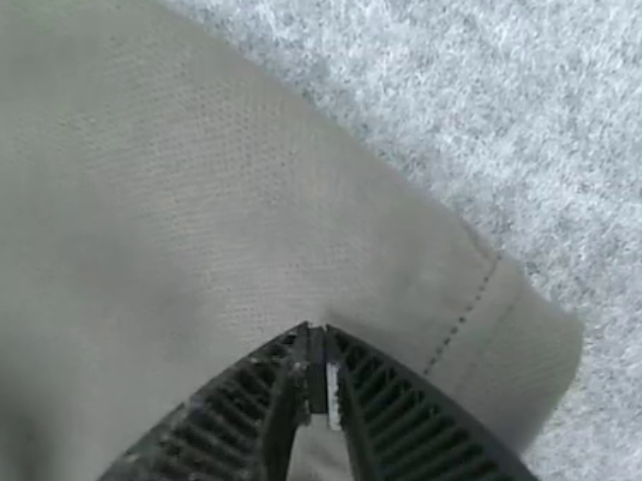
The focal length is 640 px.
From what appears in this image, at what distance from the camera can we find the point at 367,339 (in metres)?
0.140

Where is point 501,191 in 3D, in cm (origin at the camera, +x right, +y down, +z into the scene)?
(4.2, -1.2, 14.8)

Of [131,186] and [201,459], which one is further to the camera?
[131,186]

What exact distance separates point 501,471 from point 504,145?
0.265 feet

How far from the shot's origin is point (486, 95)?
0.470ft

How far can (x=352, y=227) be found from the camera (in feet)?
0.445

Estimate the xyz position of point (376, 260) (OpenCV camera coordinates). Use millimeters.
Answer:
(12, 4, 137)

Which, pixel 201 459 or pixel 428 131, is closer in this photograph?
pixel 201 459

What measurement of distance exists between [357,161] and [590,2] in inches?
2.50

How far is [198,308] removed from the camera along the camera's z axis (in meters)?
0.144

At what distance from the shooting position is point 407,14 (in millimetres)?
140

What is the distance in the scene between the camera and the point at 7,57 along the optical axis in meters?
0.135

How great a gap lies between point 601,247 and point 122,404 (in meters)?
0.118

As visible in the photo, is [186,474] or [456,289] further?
[456,289]

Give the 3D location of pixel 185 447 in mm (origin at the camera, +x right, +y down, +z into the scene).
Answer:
(-20, 30, 95)

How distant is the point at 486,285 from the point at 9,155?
0.104 meters

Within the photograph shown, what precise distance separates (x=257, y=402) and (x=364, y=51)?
0.079 meters

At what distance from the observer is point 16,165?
0.140 metres

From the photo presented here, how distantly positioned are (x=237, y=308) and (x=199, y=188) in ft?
0.090

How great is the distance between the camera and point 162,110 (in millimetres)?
134

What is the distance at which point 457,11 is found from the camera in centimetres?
14.0
